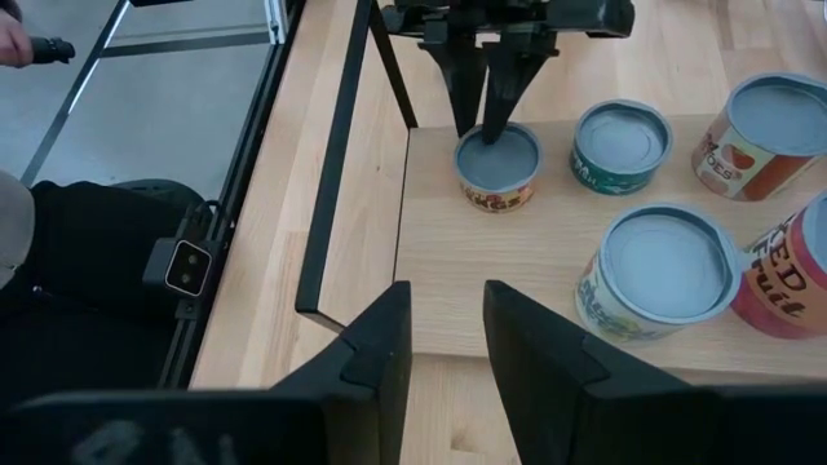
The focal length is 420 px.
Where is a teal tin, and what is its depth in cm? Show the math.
Position in the image: (622, 149)
Edge pixels: (573, 138), (667, 157)
Size in the image = √((667 − 573)² + (157 − 138)²) = 96 px
True size ≈ 6.4 cm
Distance = focal length × true size / size in the image = 420 × 6.4 / 96 = 28.0 cm
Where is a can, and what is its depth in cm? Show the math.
Position in the image: (763, 146)
Edge pixels: (733, 93), (796, 175)
Size in the image = √((796 − 733)² + (175 − 93)²) = 103 px
True size ≈ 6.5 cm
Distance = focal length × true size / size in the image = 420 × 6.5 / 103 = 26.5 cm
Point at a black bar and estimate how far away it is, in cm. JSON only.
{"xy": [314, 262], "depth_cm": 19.0}
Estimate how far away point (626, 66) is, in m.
0.422
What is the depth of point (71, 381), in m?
0.427
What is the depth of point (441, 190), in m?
0.350
